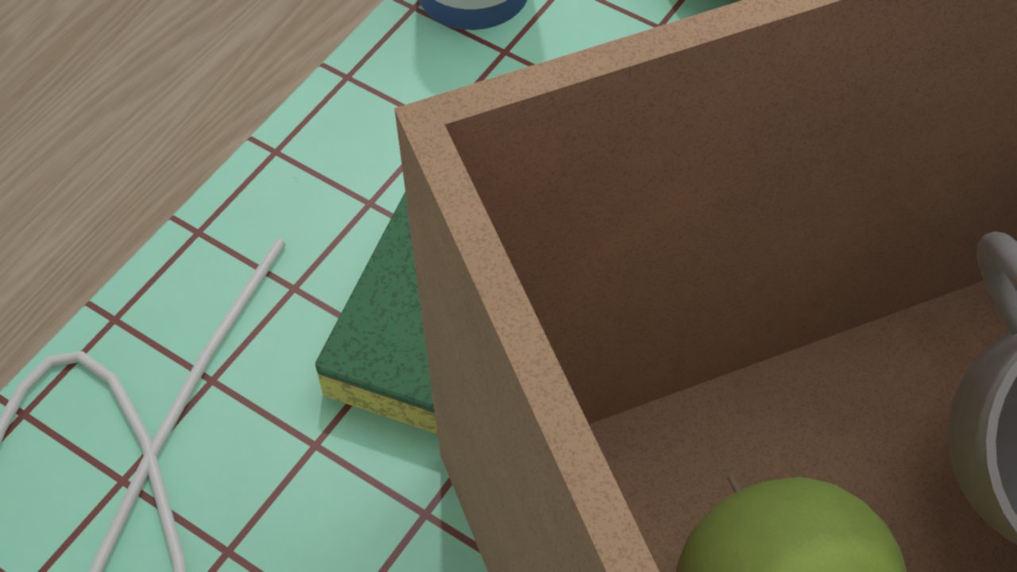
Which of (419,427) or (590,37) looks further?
(590,37)

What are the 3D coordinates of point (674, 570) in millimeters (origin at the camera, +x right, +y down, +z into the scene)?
(65, 111, 546)

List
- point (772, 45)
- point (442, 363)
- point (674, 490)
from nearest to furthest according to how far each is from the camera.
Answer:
point (772, 45), point (442, 363), point (674, 490)

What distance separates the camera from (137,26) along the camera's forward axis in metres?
1.645

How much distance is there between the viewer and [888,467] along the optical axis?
0.568 meters

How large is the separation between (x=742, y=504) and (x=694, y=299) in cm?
8.5

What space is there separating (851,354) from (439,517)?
0.621 feet

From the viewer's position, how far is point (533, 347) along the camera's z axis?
351 mm

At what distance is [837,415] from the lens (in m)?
0.582

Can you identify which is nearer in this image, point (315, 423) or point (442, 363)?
point (442, 363)

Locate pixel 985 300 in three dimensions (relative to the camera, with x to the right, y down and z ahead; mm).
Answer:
(209, 6, 612)

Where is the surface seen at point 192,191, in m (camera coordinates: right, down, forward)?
(-0.342, -0.102, 1.509)

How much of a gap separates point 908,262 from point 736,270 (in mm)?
94

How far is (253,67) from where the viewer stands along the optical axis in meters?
1.607

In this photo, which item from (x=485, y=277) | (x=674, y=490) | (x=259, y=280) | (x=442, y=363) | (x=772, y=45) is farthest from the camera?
(x=259, y=280)

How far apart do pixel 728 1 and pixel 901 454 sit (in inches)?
10.45

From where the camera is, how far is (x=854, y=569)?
463mm

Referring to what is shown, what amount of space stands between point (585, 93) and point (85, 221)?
3.889 feet

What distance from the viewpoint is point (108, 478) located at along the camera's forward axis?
0.576m

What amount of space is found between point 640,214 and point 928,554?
0.194m

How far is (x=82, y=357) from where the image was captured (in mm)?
602

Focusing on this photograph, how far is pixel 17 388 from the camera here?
59.4cm
